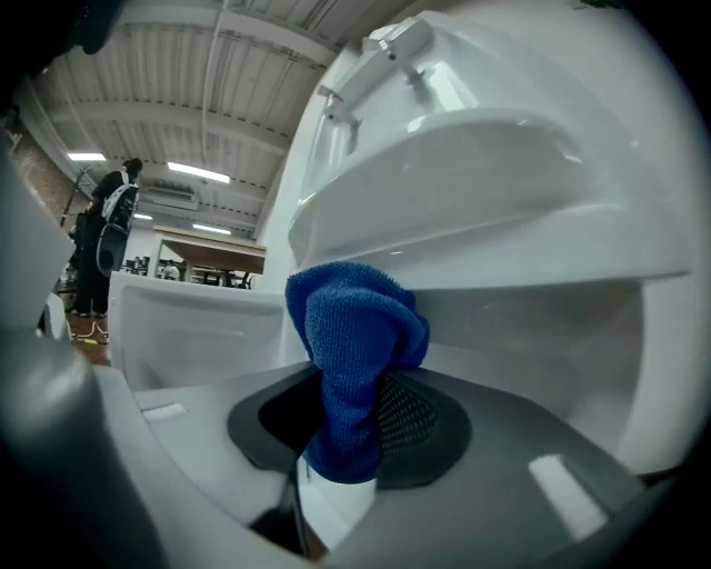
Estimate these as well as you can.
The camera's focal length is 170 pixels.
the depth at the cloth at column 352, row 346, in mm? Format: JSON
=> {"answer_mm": 77}
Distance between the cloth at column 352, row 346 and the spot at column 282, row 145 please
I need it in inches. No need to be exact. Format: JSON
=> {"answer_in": 134}
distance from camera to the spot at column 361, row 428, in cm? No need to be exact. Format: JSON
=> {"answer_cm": 8}
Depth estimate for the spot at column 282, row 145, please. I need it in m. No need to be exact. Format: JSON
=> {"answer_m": 2.29}
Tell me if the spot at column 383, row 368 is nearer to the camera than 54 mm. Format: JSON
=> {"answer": false}
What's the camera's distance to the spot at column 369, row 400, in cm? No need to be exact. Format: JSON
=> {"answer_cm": 8}
